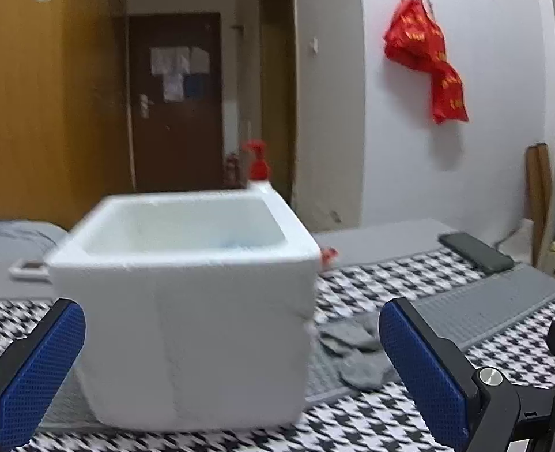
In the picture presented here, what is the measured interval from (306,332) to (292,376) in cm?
4.1

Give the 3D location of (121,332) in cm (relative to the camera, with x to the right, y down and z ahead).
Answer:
(-10.1, 7.2, 21.1)

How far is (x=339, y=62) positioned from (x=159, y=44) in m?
2.637

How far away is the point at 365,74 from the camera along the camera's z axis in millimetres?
1419

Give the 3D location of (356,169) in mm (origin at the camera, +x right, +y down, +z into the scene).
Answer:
(372, -257, 1618)

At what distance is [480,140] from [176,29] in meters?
3.249

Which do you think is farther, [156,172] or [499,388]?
[156,172]

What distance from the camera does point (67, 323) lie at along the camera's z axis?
0.090 metres

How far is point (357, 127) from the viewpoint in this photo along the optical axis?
5.105ft

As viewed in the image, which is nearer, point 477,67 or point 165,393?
point 165,393

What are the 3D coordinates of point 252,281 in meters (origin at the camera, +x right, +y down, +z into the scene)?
(-0.015, 0.034, 0.216)

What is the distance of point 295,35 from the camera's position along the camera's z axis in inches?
80.08

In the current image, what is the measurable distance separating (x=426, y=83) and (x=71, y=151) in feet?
5.456

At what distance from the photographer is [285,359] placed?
0.242 meters

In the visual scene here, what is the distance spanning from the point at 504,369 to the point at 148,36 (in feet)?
13.303

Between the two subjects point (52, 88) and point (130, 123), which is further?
point (130, 123)

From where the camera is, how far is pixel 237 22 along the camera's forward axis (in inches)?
134.96

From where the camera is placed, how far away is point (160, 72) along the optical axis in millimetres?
3464

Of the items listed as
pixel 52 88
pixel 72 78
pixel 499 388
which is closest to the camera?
pixel 499 388

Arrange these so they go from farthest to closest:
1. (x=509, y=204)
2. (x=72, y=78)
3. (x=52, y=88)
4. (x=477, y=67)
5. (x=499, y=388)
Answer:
(x=509, y=204) → (x=477, y=67) → (x=72, y=78) → (x=52, y=88) → (x=499, y=388)

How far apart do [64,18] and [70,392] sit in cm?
144.6

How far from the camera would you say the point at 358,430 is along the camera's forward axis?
0.871 ft

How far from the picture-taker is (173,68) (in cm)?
349.5
